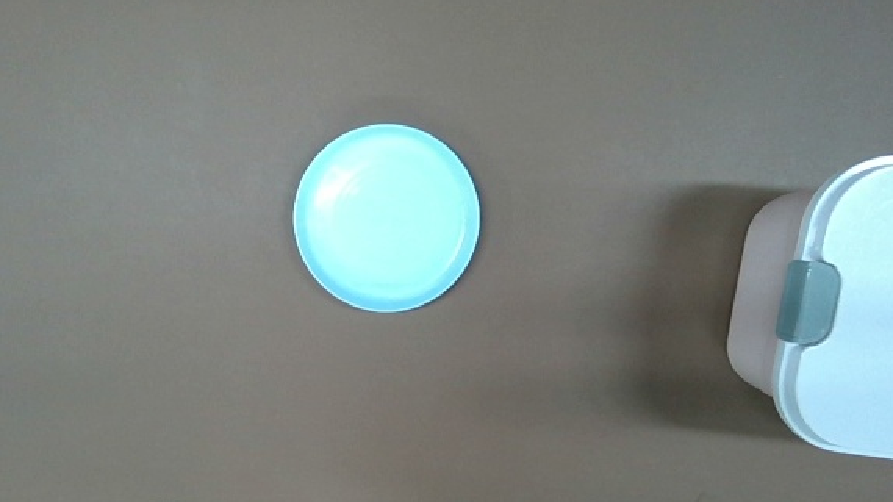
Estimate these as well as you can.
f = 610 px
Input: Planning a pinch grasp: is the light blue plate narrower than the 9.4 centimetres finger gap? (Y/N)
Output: N
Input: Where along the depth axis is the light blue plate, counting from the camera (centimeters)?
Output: 61.4 centimetres
